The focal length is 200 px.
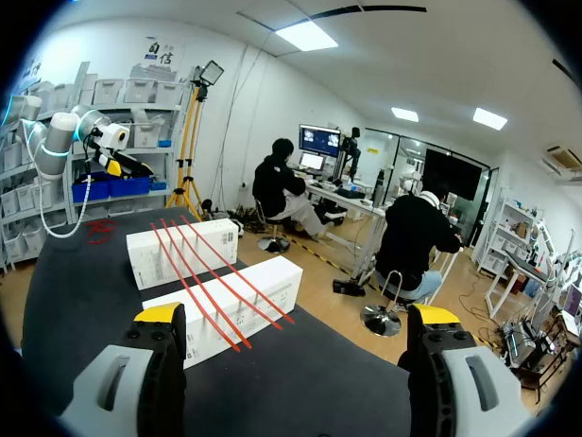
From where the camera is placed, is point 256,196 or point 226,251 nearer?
point 226,251

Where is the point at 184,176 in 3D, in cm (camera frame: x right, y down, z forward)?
(-126.4, -50.0, 209.2)

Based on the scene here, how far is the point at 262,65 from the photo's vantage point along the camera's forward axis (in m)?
2.378

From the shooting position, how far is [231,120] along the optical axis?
8.063 ft

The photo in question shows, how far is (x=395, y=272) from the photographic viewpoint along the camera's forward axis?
3.557 ft

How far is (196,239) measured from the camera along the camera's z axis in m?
0.410

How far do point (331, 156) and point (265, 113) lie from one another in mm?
1296

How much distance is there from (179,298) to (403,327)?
1.710 metres

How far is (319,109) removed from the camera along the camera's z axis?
3.693 meters

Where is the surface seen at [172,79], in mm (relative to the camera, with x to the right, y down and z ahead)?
(-1410, -1628, 1606)

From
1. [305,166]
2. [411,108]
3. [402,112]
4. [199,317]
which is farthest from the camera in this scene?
[402,112]

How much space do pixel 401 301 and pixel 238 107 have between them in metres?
2.936

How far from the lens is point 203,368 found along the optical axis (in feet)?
0.736

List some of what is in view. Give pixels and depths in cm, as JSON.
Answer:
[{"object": "strips", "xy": [219, 279], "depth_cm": 29.0}]

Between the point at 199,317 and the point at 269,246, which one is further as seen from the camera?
the point at 269,246

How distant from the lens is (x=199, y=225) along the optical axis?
448mm

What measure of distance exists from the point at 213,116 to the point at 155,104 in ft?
3.514

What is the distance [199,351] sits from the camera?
226 millimetres
